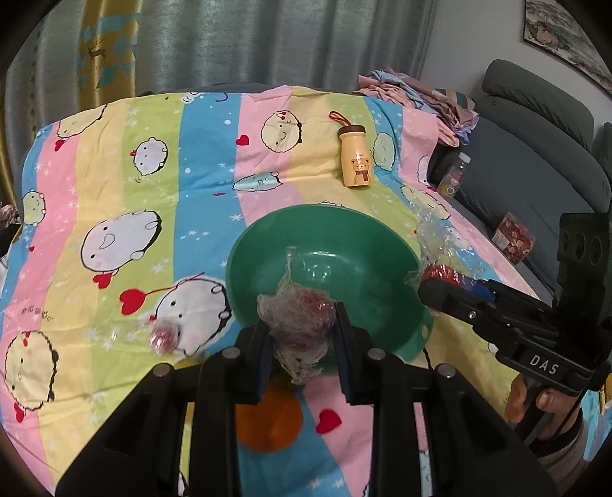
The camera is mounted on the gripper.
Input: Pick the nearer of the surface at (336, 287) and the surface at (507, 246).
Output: the surface at (336, 287)
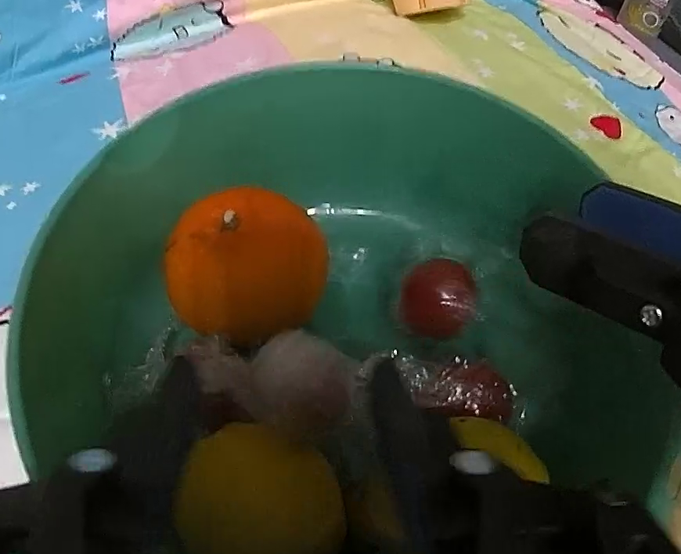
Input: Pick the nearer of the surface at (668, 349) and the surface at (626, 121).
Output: the surface at (668, 349)
